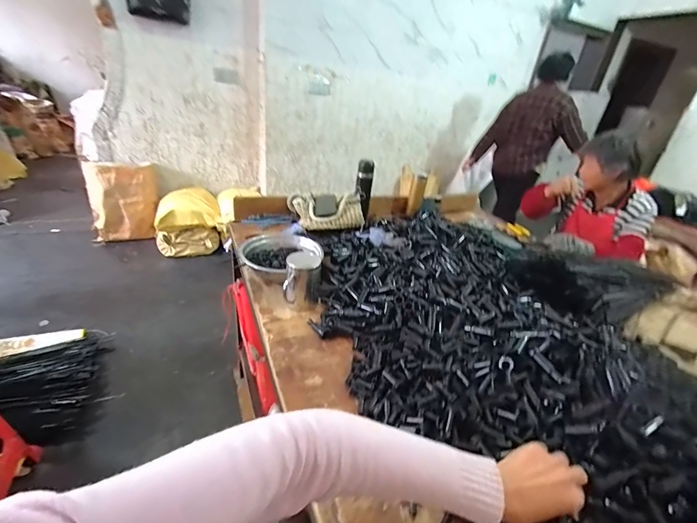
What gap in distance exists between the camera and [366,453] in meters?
0.33

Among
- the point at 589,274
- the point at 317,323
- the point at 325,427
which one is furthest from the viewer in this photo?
the point at 589,274

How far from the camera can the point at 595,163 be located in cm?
131.0

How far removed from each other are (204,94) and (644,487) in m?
2.86

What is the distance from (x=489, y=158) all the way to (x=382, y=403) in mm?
2567

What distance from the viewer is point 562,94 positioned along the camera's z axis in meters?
2.00

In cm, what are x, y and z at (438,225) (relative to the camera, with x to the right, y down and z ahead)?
(29.6, -11.7, 109.0)

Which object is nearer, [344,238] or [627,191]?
[344,238]

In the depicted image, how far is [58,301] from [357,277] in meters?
1.80

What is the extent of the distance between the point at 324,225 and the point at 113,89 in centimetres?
189.0

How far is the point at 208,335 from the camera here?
162.3cm

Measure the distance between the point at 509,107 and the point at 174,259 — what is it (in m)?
2.47

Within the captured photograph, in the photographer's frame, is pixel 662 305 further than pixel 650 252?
No

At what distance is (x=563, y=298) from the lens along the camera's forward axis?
0.81 m

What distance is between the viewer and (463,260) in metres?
0.98

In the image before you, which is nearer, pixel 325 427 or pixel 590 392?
pixel 325 427

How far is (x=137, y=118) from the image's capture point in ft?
7.11

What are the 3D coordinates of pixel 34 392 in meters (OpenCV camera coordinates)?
(-1.089, 0.454, 1.153)

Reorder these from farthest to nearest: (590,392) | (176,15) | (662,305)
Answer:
(176,15)
(662,305)
(590,392)

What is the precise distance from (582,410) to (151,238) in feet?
8.42

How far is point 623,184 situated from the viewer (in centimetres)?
128.9

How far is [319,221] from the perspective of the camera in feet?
3.65

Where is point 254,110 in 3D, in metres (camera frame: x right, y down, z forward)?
(-0.705, -1.140, 2.508)
